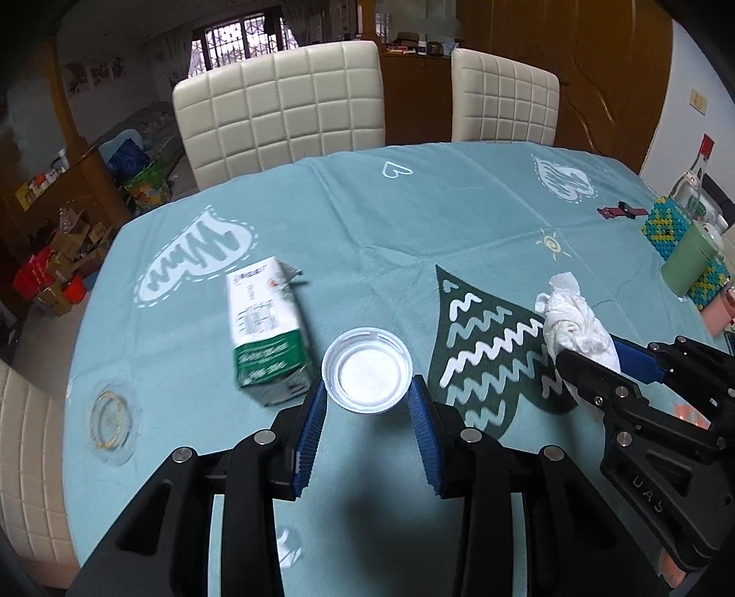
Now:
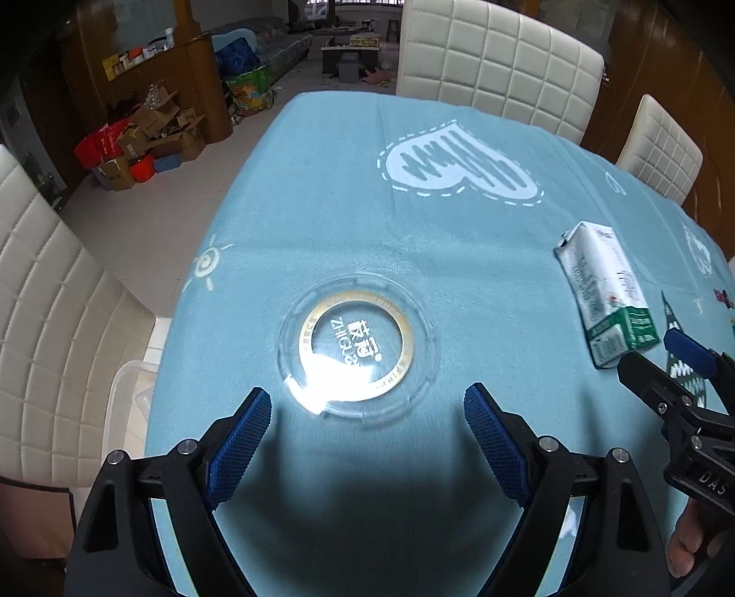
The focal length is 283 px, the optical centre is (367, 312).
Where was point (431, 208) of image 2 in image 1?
[153, 314]
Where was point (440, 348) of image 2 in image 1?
[142, 416]
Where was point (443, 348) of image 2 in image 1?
[143, 415]
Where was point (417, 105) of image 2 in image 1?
[187, 204]
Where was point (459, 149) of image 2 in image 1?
[194, 242]
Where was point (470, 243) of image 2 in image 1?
[168, 334]
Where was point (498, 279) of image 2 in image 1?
[179, 356]
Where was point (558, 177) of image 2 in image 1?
[291, 212]
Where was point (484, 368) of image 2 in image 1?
[162, 424]
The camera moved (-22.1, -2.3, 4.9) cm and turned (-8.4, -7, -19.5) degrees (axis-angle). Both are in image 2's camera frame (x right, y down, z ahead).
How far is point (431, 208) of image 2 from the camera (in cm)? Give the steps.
In image 1: (153, 314)
Lens distortion: too large to triangulate
Estimated depth ≈ 19.6 cm
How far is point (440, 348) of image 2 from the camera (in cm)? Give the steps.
In image 1: (142, 416)
Lens distortion: too large to triangulate
Estimated depth ≈ 14.8 cm
